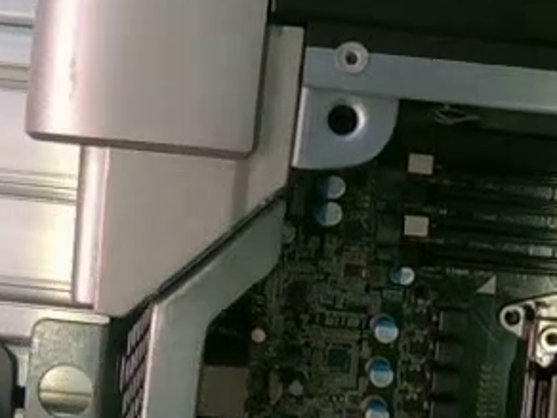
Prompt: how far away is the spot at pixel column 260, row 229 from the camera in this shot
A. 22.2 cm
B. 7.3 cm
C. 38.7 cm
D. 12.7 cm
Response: D

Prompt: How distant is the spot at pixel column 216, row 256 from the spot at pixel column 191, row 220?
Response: 1.4 cm.

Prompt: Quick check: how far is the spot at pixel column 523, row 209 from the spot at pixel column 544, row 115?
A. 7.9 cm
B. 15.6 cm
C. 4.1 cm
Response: B

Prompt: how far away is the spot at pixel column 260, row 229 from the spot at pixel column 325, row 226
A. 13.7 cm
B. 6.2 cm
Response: A

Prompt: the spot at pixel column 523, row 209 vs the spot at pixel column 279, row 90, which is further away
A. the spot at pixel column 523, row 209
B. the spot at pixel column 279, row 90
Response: A

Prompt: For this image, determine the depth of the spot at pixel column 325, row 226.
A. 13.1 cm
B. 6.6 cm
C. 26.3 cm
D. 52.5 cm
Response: C

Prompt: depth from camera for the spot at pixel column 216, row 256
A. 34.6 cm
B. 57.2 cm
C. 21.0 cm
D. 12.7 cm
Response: D

